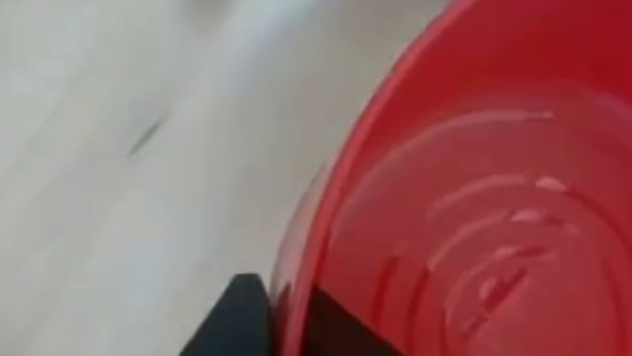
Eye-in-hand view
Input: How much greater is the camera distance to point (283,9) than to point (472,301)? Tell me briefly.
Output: Roughly 12.5 cm.
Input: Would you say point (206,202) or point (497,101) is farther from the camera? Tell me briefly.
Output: Farther: point (206,202)
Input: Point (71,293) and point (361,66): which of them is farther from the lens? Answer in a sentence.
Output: That would be point (361,66).
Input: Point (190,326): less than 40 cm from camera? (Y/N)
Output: Y
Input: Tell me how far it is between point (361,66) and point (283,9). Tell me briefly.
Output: Roughly 4.0 cm in a straight line.
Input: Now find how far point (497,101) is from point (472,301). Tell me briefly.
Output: Roughly 3.9 cm.
